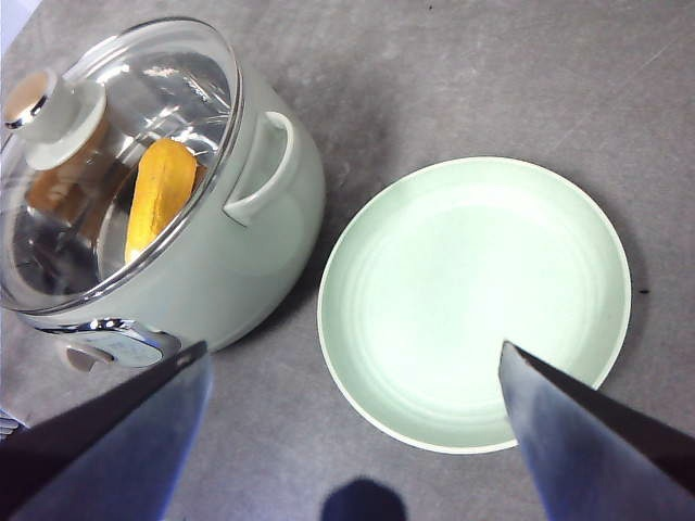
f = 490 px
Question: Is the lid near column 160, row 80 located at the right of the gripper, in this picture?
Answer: no

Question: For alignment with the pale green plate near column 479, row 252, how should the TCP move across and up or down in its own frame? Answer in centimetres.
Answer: 8.8 right, then 4.9 down

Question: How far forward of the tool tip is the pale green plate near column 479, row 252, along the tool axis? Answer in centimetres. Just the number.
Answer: 21.0

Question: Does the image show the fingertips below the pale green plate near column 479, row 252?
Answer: yes

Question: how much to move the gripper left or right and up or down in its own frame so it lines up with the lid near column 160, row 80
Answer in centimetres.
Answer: 16.8 left, then 6.2 up

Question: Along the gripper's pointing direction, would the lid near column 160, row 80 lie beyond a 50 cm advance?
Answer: no

